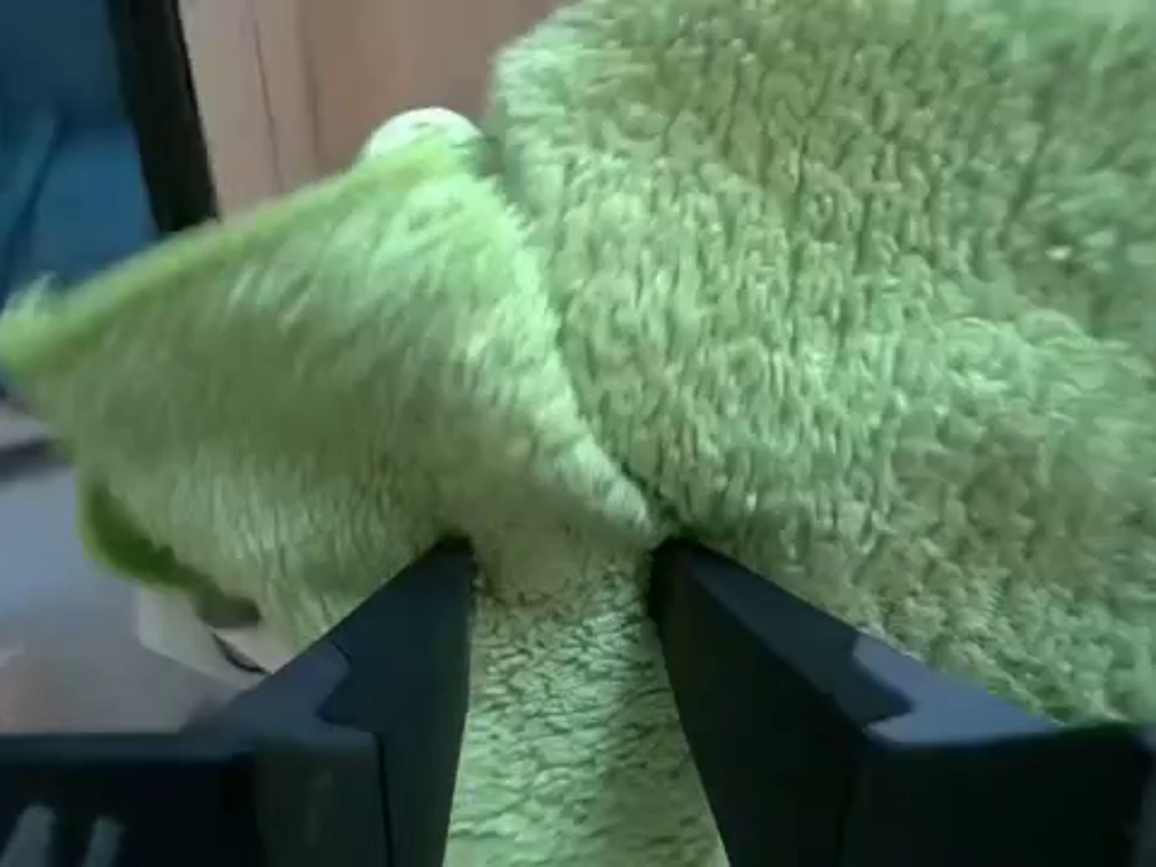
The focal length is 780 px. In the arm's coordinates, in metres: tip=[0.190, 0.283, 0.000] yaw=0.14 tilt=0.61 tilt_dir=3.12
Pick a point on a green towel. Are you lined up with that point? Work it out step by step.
Green towel: pixel (805, 304)
Spot straight below the gripper: (577, 571)
Offset right in the picture ≈ 0.026 m
Offset up in the picture ≈ 0.038 m
Picture right, in the arm's axes = (cos(yaw), sin(yaw)) = (cos(0.14), sin(0.14)) = (0.990, 0.140)
Picture up, in the arm's axes = (-sin(yaw), cos(yaw)) = (-0.140, 0.990)
Move = offset right × picture right + offset up × picture up = 0.026 × (0.990, 0.140) + 0.038 × (-0.140, 0.990) = (0.020, 0.041) m
New position = tip + move = (0.190, 0.283) + (0.020, 0.041) = (0.210, 0.324) m
Distance to move = √(0.020² + 0.041²) = 0.046 m
Lined up (within 0.02 m)? 0.046 ≥ 0.02, so no
